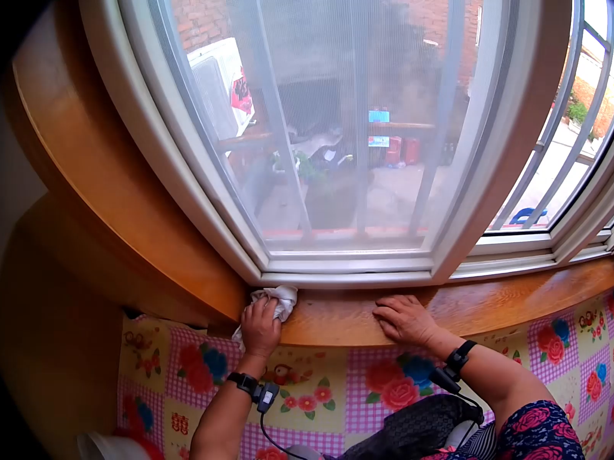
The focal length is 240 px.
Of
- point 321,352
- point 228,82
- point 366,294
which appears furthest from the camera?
point 228,82

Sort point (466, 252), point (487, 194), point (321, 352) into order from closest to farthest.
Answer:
point (487, 194) → point (466, 252) → point (321, 352)

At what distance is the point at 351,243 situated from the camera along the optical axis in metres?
0.621

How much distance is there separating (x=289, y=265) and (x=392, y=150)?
2272 mm

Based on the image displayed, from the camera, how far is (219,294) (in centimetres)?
40.2

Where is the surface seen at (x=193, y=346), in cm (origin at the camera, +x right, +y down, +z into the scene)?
(-39.3, 38.8, 66.2)

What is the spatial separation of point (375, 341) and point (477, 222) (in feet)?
1.067

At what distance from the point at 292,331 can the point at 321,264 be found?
0.162m

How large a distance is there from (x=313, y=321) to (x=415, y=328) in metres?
0.217

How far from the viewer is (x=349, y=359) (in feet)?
1.887

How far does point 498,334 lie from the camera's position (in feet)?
1.653

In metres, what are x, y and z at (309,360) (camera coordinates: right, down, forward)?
(0.000, 0.366, 0.592)

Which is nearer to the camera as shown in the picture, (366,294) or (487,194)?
(487,194)

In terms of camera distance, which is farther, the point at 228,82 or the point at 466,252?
the point at 228,82

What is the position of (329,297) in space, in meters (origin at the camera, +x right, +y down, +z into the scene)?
(0.049, 0.152, 0.511)

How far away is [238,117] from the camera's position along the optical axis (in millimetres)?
1091

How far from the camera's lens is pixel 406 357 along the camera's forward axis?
550mm

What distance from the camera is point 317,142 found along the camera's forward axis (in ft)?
8.396

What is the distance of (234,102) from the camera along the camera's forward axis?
1030mm

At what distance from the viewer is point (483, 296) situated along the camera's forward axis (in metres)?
0.438

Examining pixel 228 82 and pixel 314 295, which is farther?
pixel 228 82

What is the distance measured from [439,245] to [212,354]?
71.9cm

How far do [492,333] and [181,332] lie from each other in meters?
1.020
